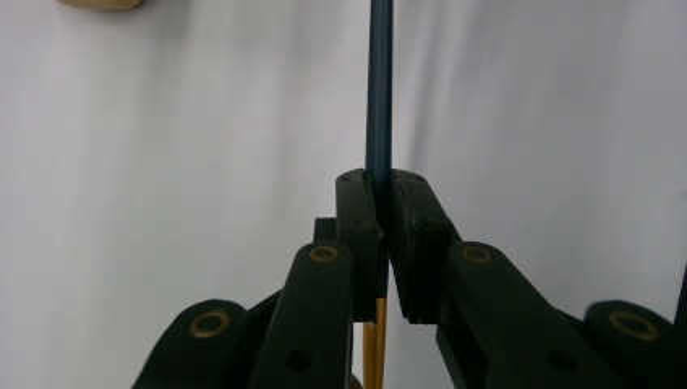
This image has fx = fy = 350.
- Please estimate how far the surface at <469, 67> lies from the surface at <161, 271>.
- 18 cm
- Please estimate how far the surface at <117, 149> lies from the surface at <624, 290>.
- 26 cm
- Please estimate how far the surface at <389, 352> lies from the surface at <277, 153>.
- 11 cm
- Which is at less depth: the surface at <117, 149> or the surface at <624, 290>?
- The surface at <624, 290>
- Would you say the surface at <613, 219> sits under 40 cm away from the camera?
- Yes
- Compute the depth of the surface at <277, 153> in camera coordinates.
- 17 cm
